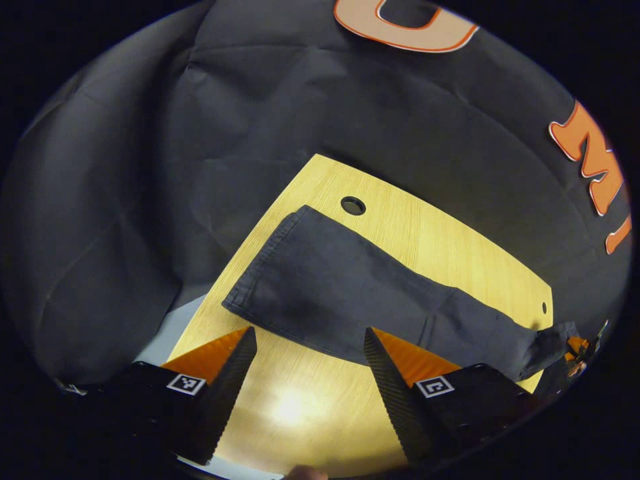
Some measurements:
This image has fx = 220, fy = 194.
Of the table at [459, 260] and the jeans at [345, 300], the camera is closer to the jeans.
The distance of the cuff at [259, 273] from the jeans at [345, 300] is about 0.13 m.
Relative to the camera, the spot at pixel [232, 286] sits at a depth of 0.28 m.
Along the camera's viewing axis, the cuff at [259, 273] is 0.29 m out.
